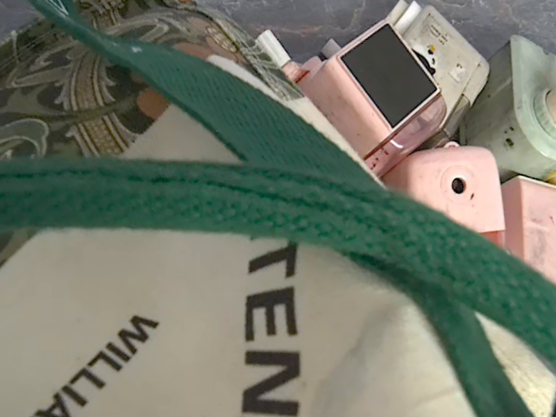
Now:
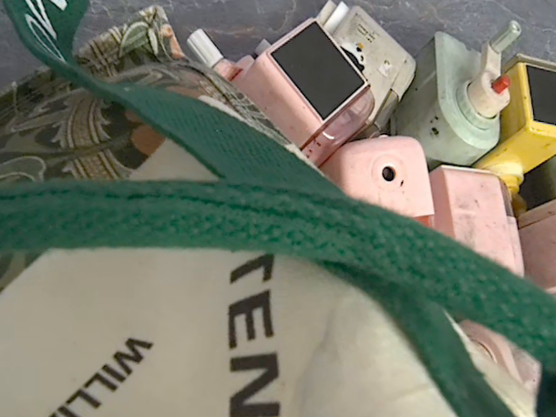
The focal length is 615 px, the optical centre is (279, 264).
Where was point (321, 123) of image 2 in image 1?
[390, 131]
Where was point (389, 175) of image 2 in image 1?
[459, 187]
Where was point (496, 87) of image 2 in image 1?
out of view
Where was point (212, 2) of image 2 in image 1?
out of view
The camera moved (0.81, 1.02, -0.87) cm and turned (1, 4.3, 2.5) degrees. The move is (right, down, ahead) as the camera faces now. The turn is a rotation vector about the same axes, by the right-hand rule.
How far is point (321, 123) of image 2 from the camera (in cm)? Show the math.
In image 1: (390, 131)
Lens distortion: small, but non-square pixels can throw off triangulation
Depth ≈ 31.9 cm
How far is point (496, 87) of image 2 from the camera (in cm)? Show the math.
In image 1: out of view, so can't triangulate
Depth ≈ 37.9 cm
